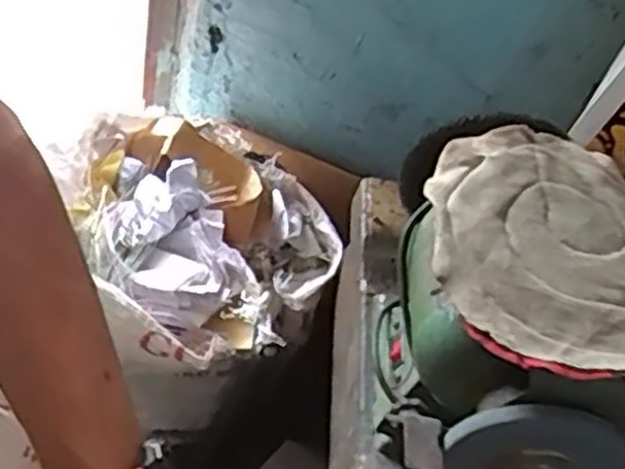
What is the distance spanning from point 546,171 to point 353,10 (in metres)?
0.418

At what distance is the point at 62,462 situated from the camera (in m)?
0.338

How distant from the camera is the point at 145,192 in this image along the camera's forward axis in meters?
0.922

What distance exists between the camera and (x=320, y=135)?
108.8 centimetres

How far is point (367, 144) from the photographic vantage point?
1.058 m

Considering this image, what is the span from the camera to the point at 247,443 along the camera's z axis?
1.388 m

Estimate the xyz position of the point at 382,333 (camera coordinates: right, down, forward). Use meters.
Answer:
(0.060, 0.089, 0.746)

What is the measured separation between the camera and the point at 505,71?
2.950ft

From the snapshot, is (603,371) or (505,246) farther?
(505,246)

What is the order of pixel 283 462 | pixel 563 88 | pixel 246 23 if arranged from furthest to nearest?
pixel 283 462
pixel 246 23
pixel 563 88

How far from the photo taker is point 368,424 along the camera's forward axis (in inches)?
27.74

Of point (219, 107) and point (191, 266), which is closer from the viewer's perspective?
point (191, 266)

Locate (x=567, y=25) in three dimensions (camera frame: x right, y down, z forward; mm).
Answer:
(245, -206, 855)

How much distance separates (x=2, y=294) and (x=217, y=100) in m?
0.831

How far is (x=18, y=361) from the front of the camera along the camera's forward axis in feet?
1.124

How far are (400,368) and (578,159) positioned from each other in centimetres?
21.6

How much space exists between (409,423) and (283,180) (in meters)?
0.508

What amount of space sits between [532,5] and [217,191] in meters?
0.387

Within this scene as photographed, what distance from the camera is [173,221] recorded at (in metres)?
0.906

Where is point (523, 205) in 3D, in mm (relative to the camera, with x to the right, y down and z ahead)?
(139, -19, 577)

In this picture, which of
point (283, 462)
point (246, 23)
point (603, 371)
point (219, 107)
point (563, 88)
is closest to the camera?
point (603, 371)

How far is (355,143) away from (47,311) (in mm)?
753
